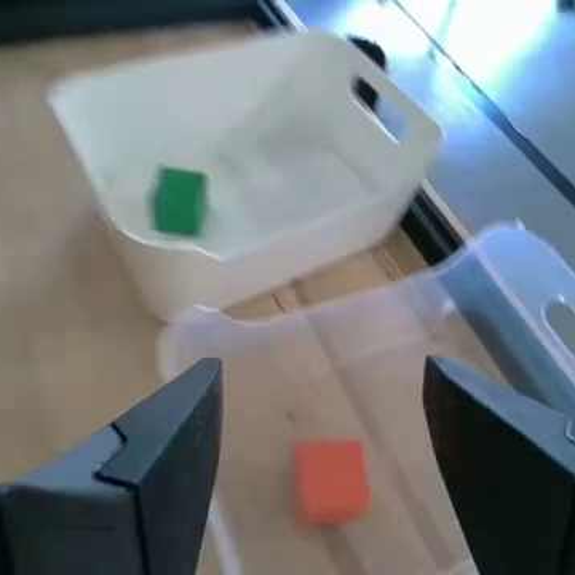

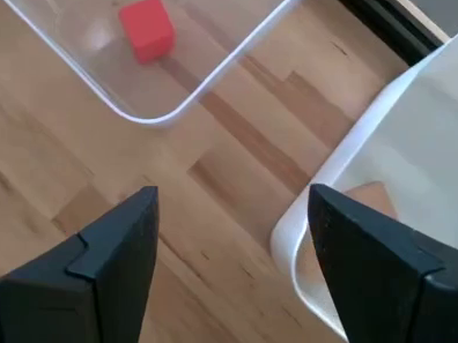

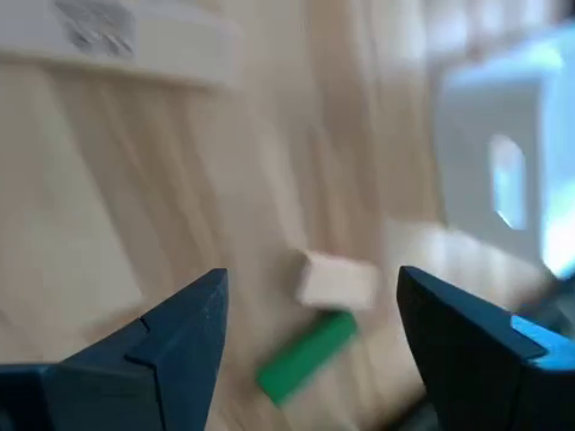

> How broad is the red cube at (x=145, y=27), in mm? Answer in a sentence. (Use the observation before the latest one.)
The real-world width of the red cube at (x=145, y=27) is close to 31 mm.
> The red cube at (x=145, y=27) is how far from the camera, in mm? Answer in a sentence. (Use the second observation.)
From where the picture was taken, the red cube at (x=145, y=27) is about 253 mm away.
